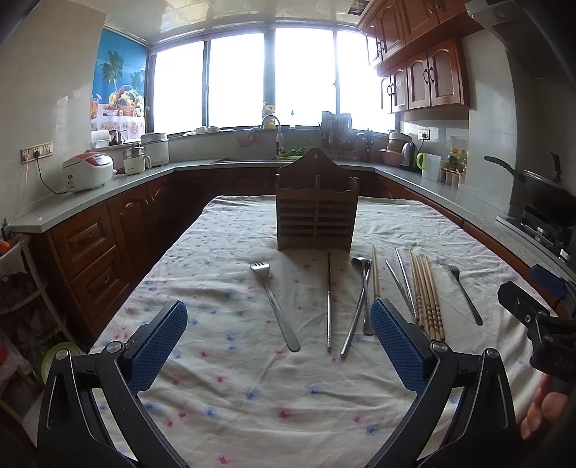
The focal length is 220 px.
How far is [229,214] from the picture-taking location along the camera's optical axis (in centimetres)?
60.6

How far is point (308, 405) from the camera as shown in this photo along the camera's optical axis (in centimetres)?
14.9

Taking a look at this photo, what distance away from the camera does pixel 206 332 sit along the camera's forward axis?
0.228 metres

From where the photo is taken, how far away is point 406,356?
0.214ft

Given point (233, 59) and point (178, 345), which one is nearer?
point (178, 345)

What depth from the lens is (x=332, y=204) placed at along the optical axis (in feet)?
1.232

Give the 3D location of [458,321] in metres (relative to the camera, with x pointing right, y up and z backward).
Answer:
(0.249, -0.117, -0.213)

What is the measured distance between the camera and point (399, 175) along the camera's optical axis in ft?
3.626

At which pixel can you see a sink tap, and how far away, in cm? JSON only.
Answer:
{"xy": [279, 137], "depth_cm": 171.1}

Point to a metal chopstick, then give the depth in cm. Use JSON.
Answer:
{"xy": [329, 302], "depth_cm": 27.4}

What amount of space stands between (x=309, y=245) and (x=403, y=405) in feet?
1.035

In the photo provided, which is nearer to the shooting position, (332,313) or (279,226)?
(332,313)

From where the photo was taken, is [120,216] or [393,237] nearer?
[393,237]

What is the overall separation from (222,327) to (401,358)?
21.1 cm

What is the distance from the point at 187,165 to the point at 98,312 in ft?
3.966

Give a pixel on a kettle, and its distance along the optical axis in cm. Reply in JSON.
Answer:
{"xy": [409, 155], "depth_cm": 134.5}

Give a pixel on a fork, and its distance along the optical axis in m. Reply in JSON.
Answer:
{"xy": [275, 306], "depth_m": 0.273}

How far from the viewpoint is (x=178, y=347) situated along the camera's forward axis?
202mm

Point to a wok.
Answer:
[540, 191]

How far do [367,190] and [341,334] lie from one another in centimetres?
137.3

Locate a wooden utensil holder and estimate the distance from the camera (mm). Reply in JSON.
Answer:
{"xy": [317, 212], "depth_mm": 382}

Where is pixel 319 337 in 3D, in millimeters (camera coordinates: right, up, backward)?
(47, -112, -225)

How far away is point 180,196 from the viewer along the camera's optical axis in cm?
151.9
